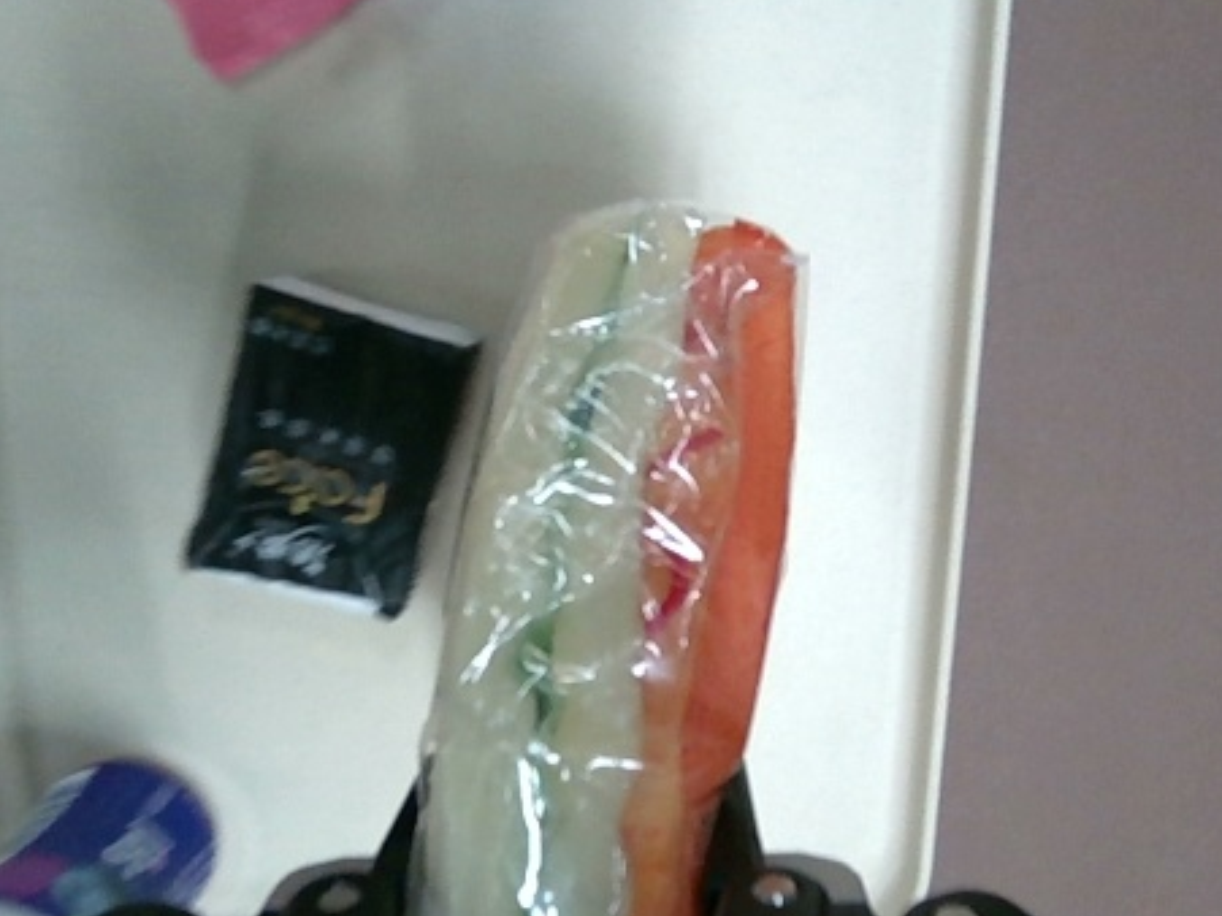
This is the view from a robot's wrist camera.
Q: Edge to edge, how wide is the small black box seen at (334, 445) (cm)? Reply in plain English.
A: From the image, the width of the small black box seen at (334, 445) is estimated at 5.1 centimeters.
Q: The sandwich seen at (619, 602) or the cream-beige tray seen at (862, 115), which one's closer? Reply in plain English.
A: Of the sandwich seen at (619, 602) and the cream-beige tray seen at (862, 115), the one nearer the lens is the sandwich.
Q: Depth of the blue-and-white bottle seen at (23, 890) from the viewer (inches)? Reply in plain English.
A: The blue-and-white bottle seen at (23, 890) is at a depth of 9.0 inches.
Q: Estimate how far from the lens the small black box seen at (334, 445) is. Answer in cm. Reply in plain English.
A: The distance between the lens and the small black box seen at (334, 445) is 24.0 centimeters.
